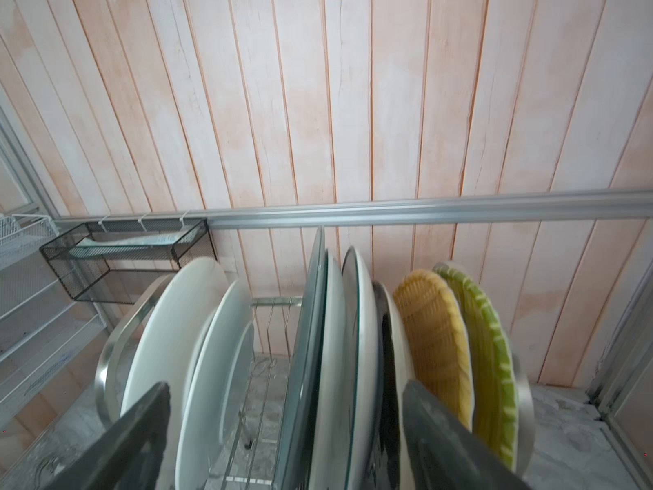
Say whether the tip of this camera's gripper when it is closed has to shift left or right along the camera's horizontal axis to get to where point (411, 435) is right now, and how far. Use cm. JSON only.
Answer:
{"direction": "right", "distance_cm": 4.1}

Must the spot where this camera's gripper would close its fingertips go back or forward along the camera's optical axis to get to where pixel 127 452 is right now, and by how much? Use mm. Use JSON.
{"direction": "back", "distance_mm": 35}

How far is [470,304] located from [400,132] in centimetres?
33.0

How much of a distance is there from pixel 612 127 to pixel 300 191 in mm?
449

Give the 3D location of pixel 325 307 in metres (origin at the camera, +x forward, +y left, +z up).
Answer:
(0.196, 0.002, -0.041)

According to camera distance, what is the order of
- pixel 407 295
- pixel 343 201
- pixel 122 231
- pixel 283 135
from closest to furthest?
pixel 407 295
pixel 283 135
pixel 343 201
pixel 122 231

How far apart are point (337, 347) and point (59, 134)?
75.2 centimetres

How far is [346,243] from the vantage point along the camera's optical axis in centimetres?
56.9

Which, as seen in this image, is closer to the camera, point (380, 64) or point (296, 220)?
point (380, 64)

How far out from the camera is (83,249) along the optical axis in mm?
510

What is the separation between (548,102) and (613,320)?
0.376 m

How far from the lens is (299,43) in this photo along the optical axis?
425 millimetres

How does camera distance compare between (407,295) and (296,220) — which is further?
(296,220)

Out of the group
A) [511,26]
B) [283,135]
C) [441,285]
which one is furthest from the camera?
[283,135]

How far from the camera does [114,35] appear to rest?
0.429m

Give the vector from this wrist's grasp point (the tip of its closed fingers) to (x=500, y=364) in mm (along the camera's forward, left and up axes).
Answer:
(85, -115, -17)

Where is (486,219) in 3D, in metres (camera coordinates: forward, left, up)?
(0.489, -0.255, 0.039)

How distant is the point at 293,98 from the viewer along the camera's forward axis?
18.27 inches

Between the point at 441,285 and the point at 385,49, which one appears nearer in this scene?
the point at 441,285

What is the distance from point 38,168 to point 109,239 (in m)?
0.238

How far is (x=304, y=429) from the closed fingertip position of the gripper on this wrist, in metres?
0.096

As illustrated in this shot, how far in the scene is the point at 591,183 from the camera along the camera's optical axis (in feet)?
1.506

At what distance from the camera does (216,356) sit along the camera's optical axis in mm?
220

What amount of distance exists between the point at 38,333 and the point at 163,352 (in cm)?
61.2

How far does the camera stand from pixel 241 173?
0.542 metres

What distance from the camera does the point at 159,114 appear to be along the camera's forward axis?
50.1 cm

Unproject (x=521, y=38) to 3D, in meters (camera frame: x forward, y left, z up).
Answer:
(0.392, -0.248, 0.250)
